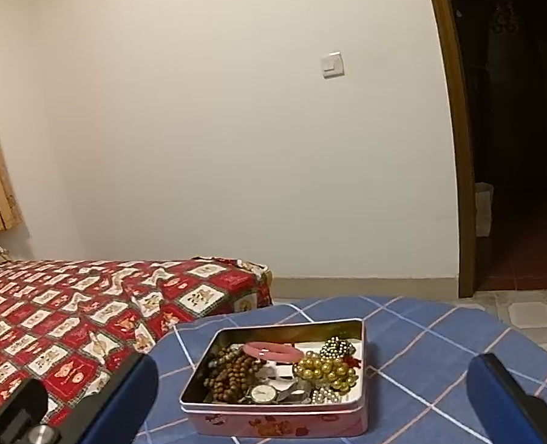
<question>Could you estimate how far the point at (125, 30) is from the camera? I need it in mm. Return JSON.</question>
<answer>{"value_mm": 1715}</answer>
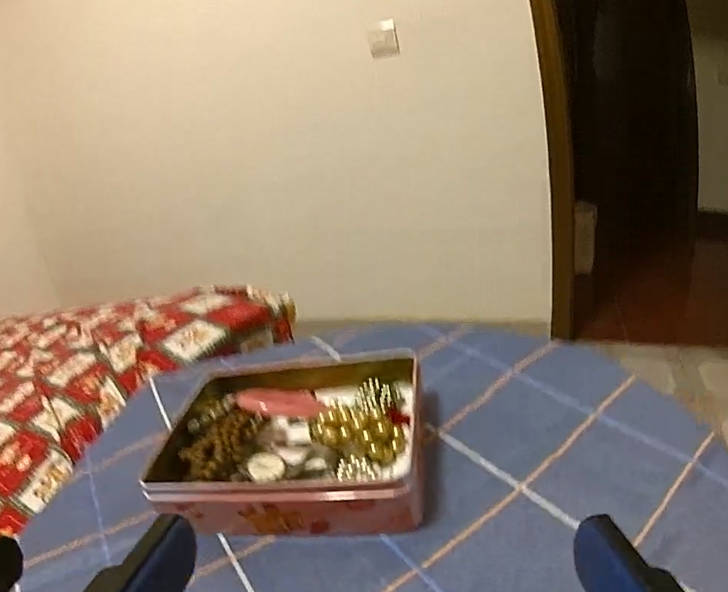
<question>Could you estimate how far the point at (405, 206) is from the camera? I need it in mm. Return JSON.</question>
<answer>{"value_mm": 1486}</answer>
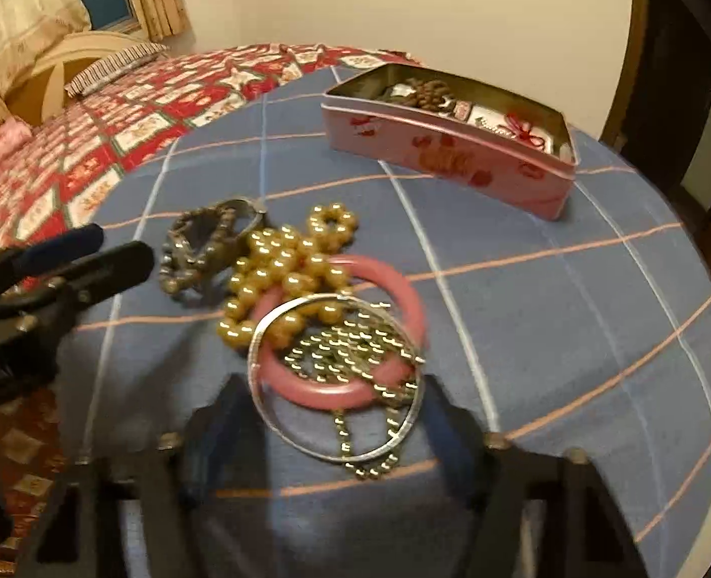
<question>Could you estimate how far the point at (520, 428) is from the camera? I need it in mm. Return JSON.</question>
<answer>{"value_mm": 109}</answer>
